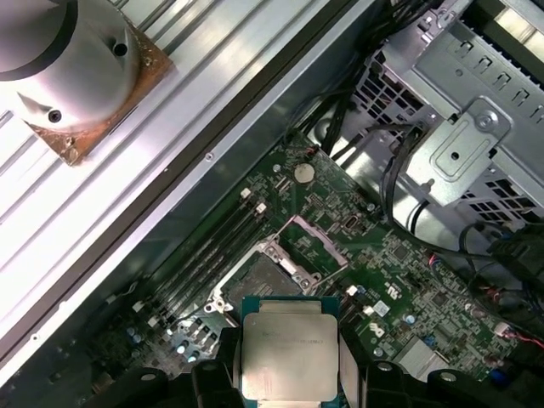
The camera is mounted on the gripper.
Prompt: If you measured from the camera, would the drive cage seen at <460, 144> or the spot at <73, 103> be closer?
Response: the drive cage seen at <460, 144>

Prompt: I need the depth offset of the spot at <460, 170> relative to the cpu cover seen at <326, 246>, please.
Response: -8 cm

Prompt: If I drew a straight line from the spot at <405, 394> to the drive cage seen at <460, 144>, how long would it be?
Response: 22 cm

